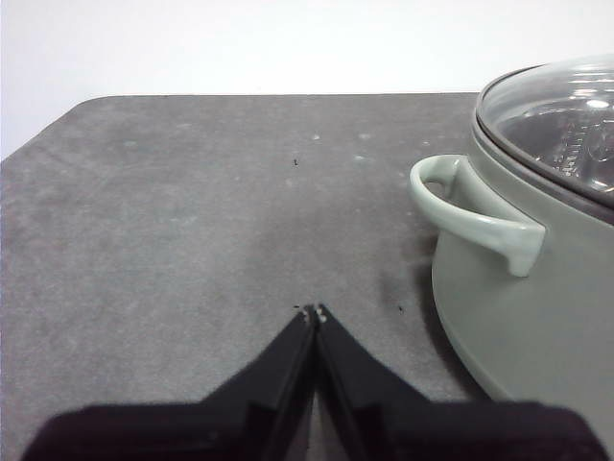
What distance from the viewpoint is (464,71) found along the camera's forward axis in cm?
73.7

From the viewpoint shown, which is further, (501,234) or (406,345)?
(406,345)

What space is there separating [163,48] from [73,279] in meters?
0.506

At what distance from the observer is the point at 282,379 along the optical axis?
0.284 feet

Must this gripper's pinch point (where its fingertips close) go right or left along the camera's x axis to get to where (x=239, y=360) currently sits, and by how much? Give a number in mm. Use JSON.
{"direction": "left", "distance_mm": 46}

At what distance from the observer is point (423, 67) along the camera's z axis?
2.403ft

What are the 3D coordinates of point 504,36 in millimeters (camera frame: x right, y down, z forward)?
(306, -313, 706)

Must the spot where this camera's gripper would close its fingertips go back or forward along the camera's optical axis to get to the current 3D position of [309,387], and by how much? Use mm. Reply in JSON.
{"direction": "back", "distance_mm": 20}

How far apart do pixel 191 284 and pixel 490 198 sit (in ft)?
0.730

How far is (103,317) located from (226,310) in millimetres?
83

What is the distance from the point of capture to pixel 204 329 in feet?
0.945

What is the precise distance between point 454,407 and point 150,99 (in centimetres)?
75.8

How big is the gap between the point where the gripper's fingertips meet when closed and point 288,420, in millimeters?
49

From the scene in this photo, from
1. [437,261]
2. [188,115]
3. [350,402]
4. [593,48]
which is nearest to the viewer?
[350,402]

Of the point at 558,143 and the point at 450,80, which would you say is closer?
the point at 558,143

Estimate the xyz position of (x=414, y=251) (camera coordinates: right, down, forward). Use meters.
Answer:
(0.084, 0.017, 0.363)

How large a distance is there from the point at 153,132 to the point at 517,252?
0.532 meters

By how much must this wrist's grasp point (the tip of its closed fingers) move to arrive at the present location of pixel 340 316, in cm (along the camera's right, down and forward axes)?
(1.8, 3.2, 16.7)

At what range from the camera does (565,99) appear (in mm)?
282

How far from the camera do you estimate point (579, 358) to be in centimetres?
17.1

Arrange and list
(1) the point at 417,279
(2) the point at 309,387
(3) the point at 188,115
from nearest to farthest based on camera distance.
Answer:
1. (2) the point at 309,387
2. (1) the point at 417,279
3. (3) the point at 188,115

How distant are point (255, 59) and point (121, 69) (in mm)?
222

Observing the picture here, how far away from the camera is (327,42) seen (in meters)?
0.707

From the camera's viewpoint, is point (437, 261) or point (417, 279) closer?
point (437, 261)

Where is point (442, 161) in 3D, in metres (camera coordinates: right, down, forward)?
(0.066, -0.036, 0.225)

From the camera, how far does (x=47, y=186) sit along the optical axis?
1.495ft

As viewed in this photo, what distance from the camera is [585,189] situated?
6.25 inches
